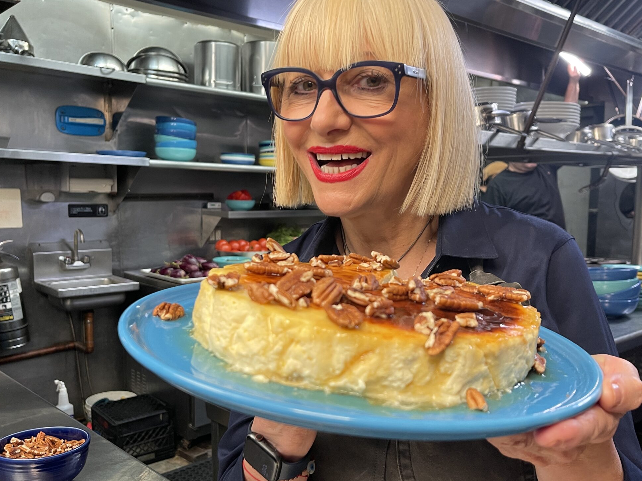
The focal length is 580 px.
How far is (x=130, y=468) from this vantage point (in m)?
1.55

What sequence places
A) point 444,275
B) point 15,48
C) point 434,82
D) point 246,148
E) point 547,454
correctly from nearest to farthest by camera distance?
1. point 547,454
2. point 444,275
3. point 434,82
4. point 15,48
5. point 246,148

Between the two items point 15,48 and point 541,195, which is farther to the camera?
point 541,195

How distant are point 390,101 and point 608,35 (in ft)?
8.02

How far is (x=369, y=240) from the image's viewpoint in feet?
4.80

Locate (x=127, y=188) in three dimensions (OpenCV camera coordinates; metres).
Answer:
(-1.67, -0.44, 5.07)

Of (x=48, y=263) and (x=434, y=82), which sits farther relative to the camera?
(x=48, y=263)

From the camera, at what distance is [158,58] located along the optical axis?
497 cm

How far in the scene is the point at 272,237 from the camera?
6158 mm

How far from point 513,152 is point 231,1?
1.89 meters

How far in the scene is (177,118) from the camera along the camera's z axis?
5.13m

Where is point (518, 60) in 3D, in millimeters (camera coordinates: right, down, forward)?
(1226, -1114, 3570)

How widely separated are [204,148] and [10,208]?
6.06 feet

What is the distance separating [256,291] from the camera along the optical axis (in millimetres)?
857

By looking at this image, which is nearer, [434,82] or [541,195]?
[434,82]

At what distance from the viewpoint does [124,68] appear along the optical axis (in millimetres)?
5079

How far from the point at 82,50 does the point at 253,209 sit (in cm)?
207

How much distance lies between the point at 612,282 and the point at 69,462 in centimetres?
221

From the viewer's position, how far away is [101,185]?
16.8 feet

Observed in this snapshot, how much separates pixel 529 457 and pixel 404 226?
2.39ft

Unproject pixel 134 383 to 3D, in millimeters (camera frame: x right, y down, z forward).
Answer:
(-1738, 1337, 5408)

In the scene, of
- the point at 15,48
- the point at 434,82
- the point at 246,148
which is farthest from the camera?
the point at 246,148

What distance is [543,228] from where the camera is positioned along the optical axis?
131 cm
